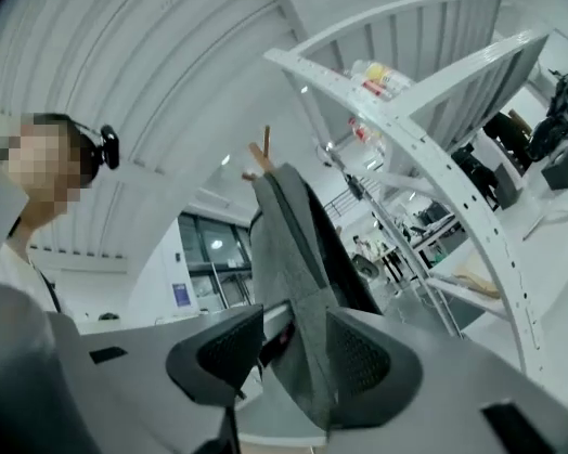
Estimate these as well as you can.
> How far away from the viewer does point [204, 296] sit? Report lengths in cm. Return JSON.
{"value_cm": 336.2}
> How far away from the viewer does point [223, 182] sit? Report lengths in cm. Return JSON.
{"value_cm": 364.6}
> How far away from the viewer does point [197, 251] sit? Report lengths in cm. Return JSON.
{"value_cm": 387.5}
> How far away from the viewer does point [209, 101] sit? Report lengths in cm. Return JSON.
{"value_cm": 110.3}
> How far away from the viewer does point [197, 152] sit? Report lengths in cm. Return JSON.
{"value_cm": 138.8}
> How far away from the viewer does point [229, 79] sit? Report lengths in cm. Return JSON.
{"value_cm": 102.0}
